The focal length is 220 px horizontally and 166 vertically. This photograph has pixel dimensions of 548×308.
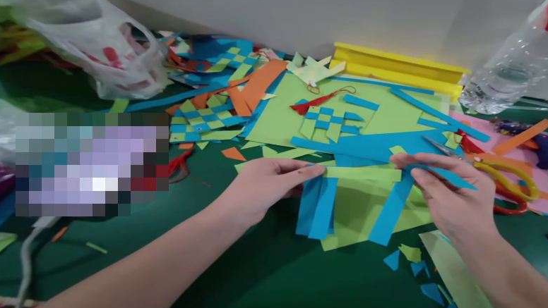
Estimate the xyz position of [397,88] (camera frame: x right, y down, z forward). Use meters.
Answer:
(0.226, -0.163, 0.381)

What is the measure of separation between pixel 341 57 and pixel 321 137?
0.785ft

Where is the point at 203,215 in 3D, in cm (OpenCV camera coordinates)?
(-5.7, 7.2, 21.0)

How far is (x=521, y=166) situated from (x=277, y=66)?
0.492m

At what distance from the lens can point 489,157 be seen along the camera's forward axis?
0.275m

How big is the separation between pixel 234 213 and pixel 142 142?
0.215 m

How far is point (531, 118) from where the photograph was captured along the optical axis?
329mm

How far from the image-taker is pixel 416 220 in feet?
0.758

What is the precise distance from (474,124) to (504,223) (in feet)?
0.765

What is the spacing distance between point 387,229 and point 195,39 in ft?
1.858

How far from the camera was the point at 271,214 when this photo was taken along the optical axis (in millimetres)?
267

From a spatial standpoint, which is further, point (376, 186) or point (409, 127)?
point (409, 127)

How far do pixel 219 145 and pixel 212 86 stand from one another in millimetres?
160

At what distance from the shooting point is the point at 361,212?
25.2 centimetres

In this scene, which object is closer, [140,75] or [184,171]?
[184,171]

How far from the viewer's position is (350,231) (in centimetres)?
23.7

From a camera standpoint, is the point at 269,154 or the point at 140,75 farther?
the point at 140,75

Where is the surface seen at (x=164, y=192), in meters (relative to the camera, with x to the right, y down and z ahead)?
(-0.130, 0.068, 0.329)

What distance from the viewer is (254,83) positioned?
0.433 m

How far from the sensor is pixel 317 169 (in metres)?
0.241

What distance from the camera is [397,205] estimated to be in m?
0.191
